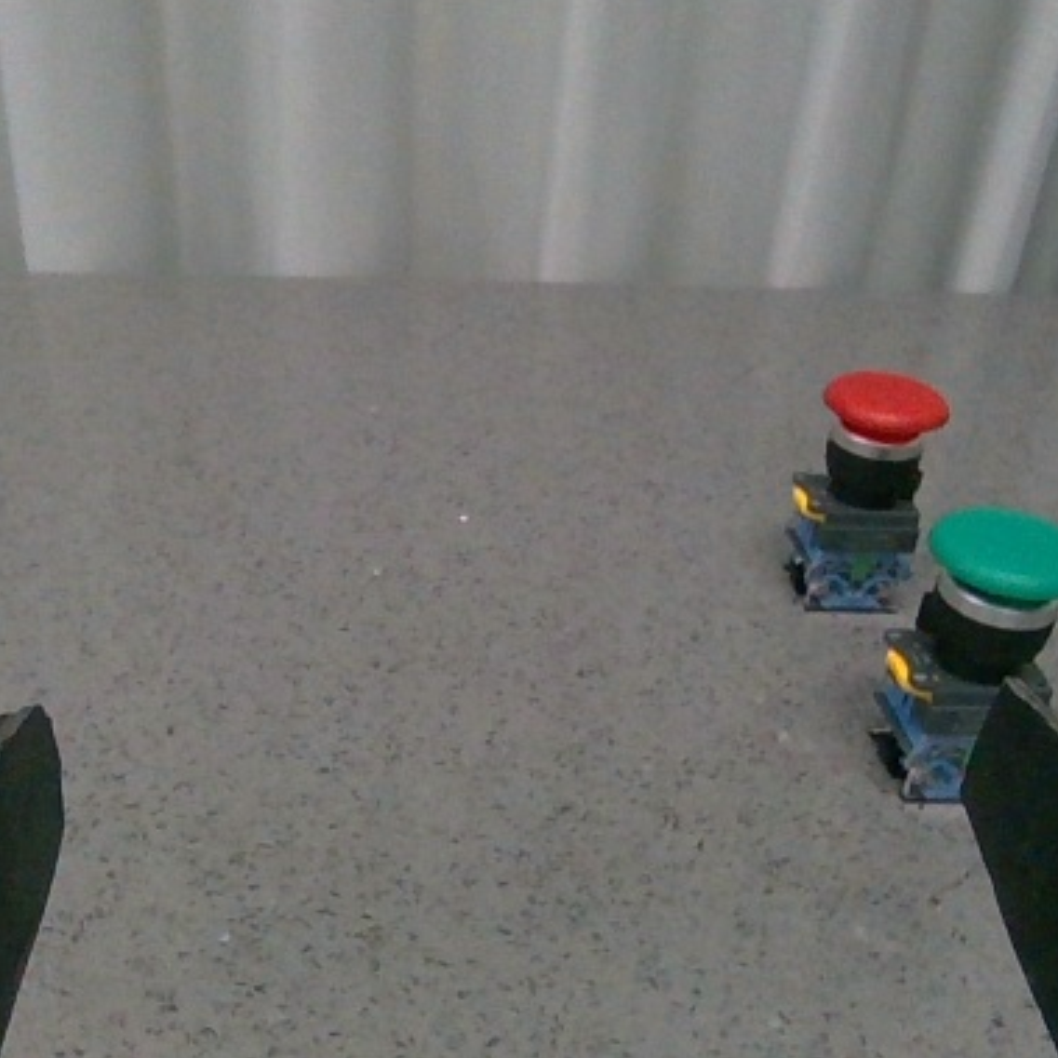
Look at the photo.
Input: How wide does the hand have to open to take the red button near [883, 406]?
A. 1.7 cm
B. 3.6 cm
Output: B
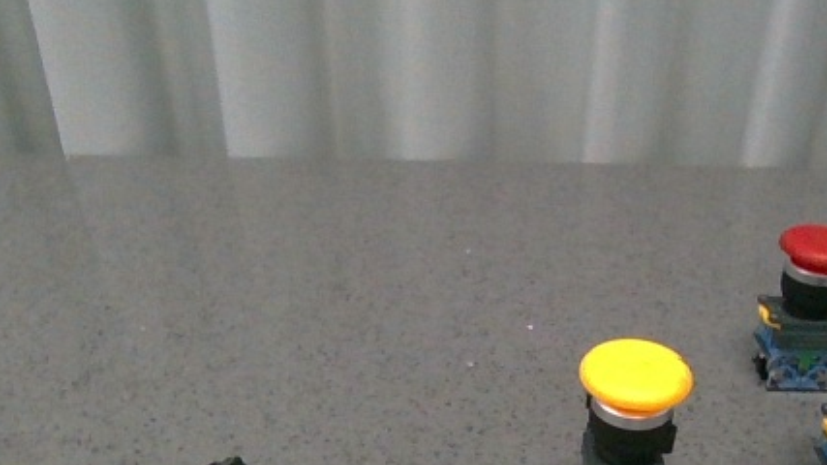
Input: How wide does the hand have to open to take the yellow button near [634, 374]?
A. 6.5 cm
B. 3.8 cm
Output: B
